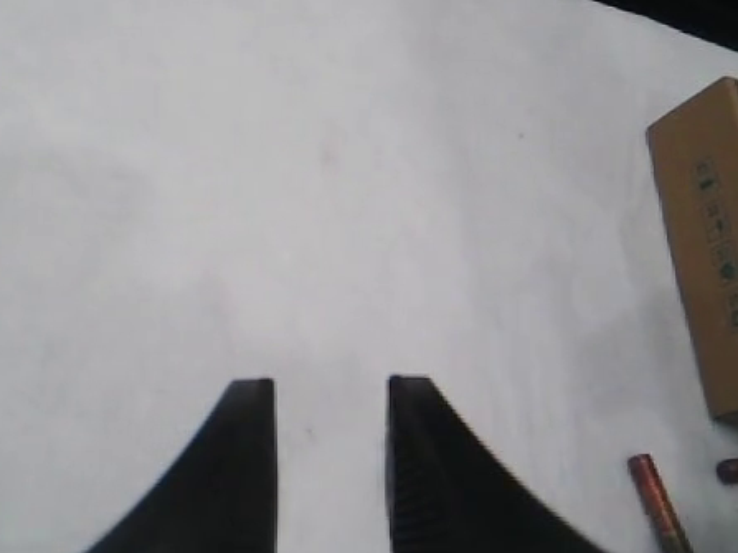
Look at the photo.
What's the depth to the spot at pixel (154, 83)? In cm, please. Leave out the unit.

29.7

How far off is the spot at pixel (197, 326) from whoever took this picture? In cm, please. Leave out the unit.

27.2

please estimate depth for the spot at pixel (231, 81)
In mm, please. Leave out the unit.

314

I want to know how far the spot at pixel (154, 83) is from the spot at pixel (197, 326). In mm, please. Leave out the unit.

95

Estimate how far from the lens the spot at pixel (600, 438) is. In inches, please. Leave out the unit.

13.2

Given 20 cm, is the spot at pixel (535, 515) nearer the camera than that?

Yes

